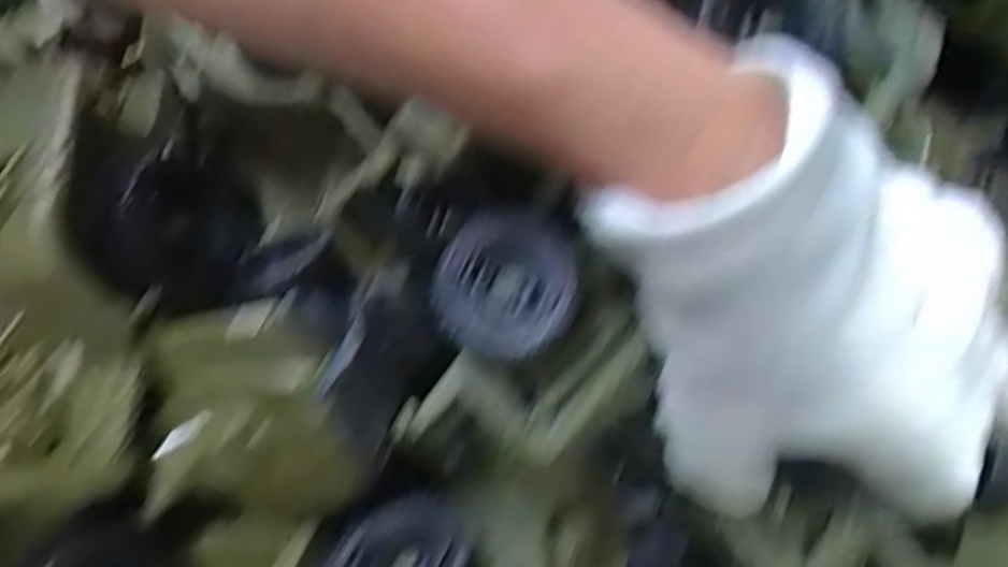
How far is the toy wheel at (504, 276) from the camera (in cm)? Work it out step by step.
Edge pixels: (502, 209), (502, 361)
Real size ≈ 4.5 cm
Apparent size = 361 − 209 = 152 px
Focal length ≈ 840 px
Depth = focal length × real size ÷ apparent size = 840 × 4.5 ÷ 152 = 24.9 cm
